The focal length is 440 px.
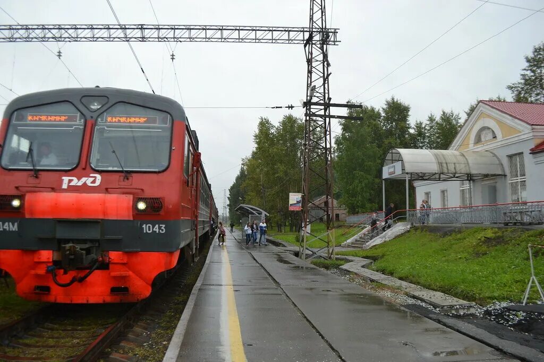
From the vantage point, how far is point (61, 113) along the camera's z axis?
7.01m

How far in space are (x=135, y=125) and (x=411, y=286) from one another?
23.1ft

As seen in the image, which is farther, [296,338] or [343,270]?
[343,270]

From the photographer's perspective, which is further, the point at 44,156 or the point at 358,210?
the point at 358,210

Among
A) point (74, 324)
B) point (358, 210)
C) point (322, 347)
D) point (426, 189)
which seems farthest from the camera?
point (358, 210)

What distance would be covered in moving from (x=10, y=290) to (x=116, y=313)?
10.1ft

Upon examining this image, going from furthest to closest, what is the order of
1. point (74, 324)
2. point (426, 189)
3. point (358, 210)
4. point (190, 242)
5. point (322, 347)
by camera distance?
1. point (358, 210)
2. point (426, 189)
3. point (190, 242)
4. point (74, 324)
5. point (322, 347)

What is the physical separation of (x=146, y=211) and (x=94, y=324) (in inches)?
77.2

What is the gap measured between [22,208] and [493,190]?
77.7 feet

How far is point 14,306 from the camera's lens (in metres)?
7.57

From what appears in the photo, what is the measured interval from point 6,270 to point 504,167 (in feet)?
73.8

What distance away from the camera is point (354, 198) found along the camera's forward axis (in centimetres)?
5456

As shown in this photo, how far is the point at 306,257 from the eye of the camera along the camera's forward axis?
65.7ft

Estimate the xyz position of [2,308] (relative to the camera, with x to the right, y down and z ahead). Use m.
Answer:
(-4.51, 2.13, 7.32)

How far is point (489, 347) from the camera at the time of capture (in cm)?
540

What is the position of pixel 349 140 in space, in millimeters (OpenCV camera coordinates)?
(9771, -5103, 54812)

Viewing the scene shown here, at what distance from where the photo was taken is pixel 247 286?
10008mm

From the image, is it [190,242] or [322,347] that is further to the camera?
[190,242]

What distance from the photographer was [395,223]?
24.8m

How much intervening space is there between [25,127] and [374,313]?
641cm

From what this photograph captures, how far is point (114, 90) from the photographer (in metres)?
7.19

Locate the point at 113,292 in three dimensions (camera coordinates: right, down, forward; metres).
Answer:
(-2.29, 1.62, 6.32)

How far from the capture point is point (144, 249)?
6.44 meters
